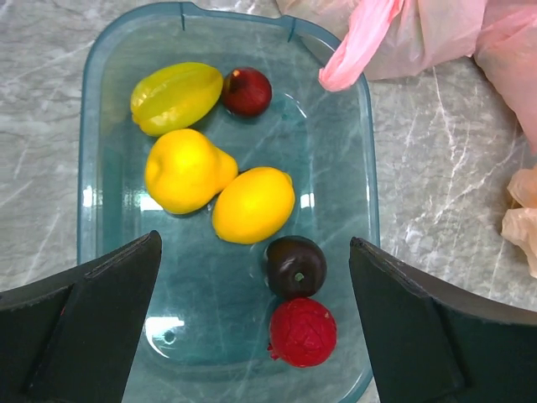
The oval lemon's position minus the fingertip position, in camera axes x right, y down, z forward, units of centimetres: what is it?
(-0.6, -1.7, 14.8)
